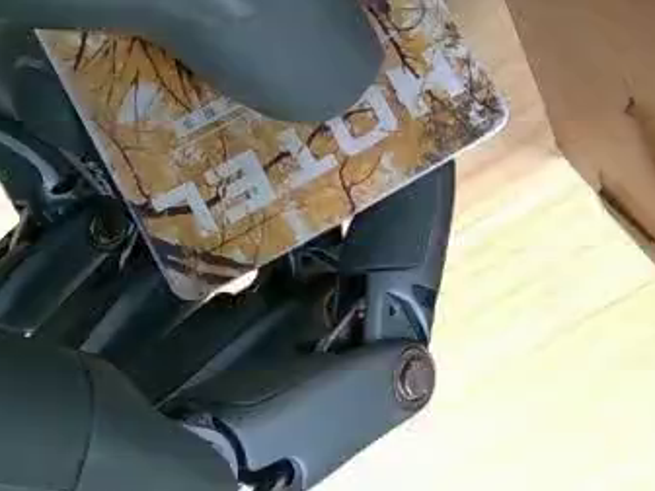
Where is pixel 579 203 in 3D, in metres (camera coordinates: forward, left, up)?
(0.222, -0.067, 0.011)

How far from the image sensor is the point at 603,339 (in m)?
0.250

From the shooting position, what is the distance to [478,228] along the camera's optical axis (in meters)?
0.220

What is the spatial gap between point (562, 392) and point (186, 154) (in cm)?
17.5

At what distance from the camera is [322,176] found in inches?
4.84

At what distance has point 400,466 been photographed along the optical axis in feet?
0.853

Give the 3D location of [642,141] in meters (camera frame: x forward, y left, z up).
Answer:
(0.146, -0.056, 0.018)

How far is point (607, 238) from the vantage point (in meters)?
0.230

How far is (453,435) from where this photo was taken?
258 mm

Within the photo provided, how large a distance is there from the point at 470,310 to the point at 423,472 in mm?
61

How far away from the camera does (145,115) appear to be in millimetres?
121

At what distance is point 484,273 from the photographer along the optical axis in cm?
22.8

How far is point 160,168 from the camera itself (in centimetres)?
12.2

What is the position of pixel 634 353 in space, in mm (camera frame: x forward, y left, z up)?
(257, -94, -33)
